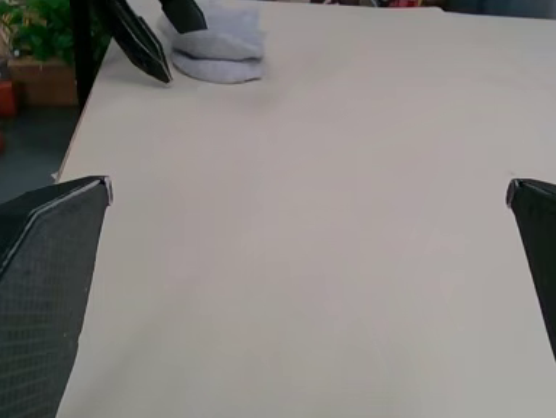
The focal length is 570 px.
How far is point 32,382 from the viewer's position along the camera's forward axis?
0.236 feet

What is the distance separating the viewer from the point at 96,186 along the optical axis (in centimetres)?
9.7

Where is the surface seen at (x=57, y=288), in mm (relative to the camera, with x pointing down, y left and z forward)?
(11, 30, 79)

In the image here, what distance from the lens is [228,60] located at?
45.3 centimetres

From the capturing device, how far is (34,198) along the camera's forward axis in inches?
3.21

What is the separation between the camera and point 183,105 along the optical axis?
0.399 meters

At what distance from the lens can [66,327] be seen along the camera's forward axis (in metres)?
0.083

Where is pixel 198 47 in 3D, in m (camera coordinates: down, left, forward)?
(-0.130, 0.063, 0.447)

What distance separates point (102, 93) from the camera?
0.406m

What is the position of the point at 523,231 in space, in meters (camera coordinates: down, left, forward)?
(0.004, -0.043, 0.100)

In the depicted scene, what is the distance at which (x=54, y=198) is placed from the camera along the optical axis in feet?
0.269

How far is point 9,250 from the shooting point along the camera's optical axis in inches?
2.67
